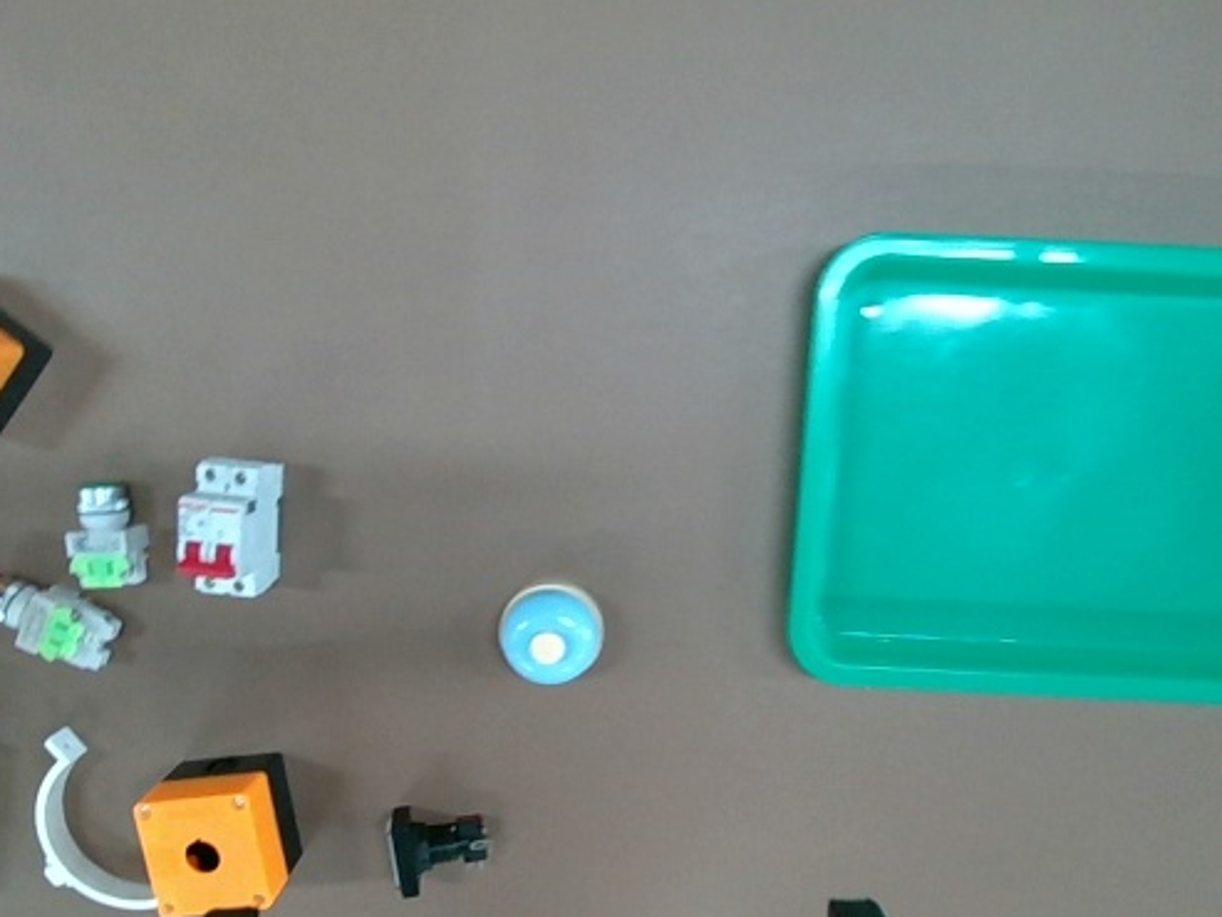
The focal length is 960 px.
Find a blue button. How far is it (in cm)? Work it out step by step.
Location: (549, 630)
Edge pixels: (499, 633), (603, 633)
Span in the image = 603 - 499 = 104 px
Real span ≈ 6.3 cm
Depth = focal length * real span / span in the image = 960 * 6.3 / 104 = 58.2 cm
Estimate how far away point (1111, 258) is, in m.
0.527
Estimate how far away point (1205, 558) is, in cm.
58.9
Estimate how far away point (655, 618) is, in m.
0.608
